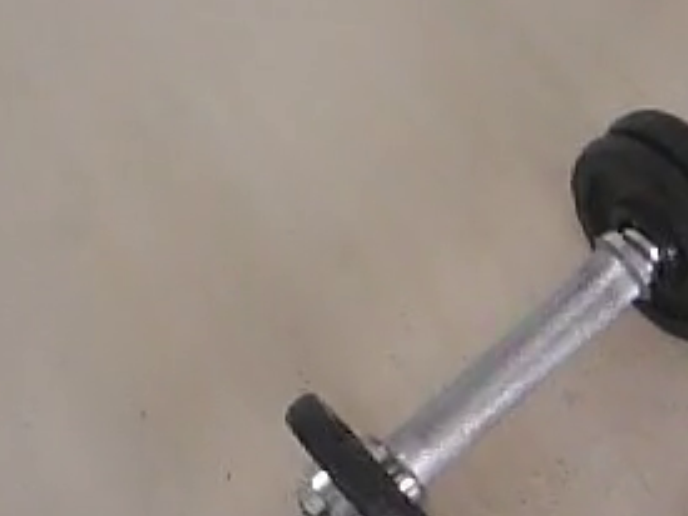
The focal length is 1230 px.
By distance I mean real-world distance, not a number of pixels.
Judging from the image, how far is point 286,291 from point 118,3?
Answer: around 24.5 centimeters
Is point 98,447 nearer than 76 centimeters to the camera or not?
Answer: yes
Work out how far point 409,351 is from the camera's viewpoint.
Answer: around 56.6 centimeters
